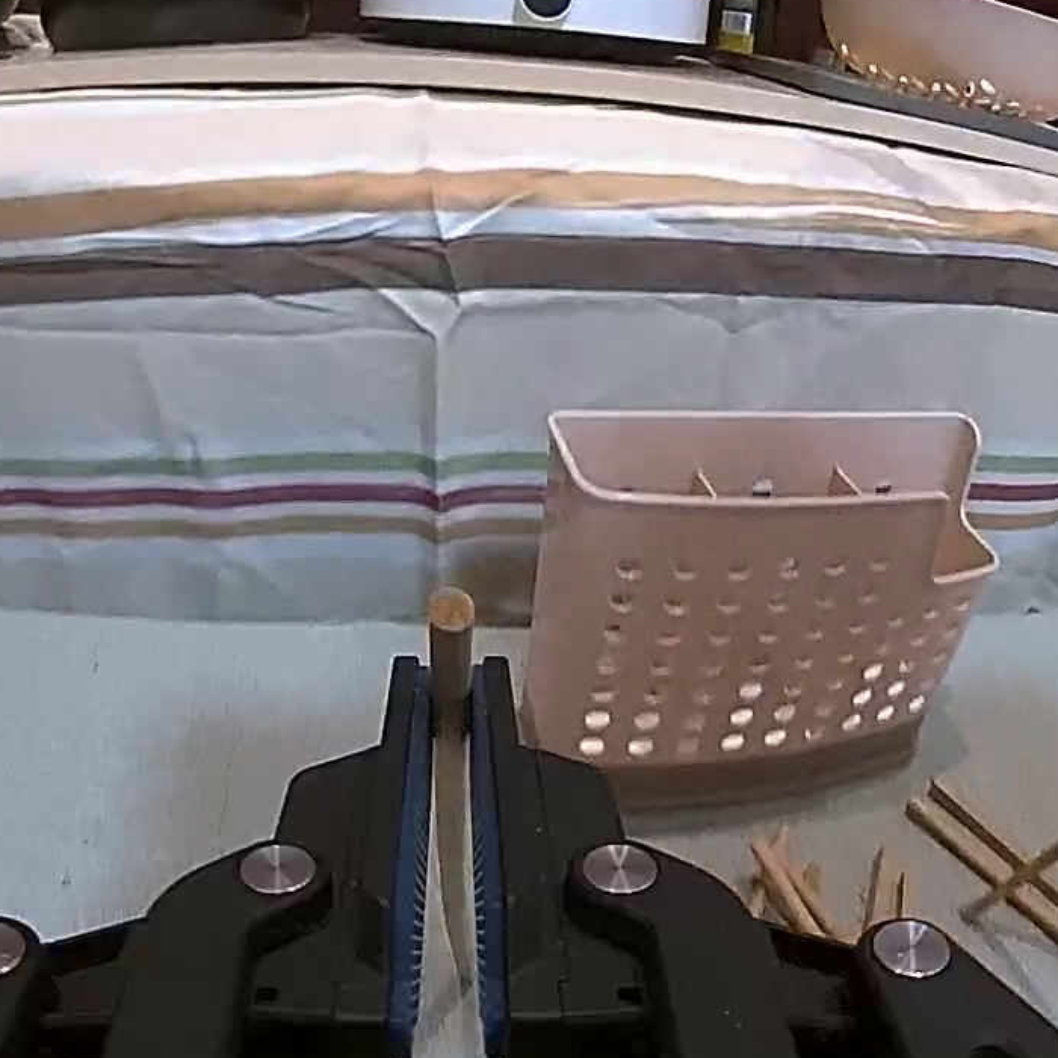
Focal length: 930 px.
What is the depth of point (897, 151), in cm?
50.8
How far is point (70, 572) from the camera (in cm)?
55.5
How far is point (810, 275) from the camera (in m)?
0.476
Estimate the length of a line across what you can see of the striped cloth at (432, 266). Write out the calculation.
Actual size ≈ 31.9 cm
Edges: (410, 52), (466, 586)
Apparent size = sqrt((466 - 410)^2 + (586 - 52)^2) = 537 px
